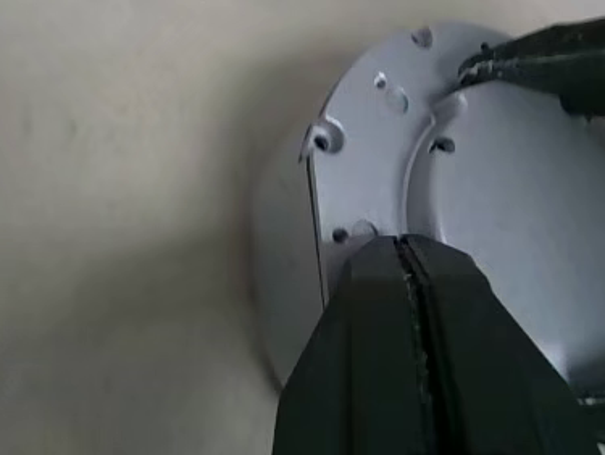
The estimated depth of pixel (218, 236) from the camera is fourteen centimetres.
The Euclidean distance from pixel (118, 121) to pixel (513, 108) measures eight centimetres.
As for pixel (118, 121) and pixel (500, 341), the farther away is pixel (118, 121).
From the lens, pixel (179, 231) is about thirteen centimetres away.
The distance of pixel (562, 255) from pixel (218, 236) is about seven centimetres.
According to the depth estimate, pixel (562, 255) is twelve centimetres from the camera.
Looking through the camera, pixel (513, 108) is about twelve centimetres away.
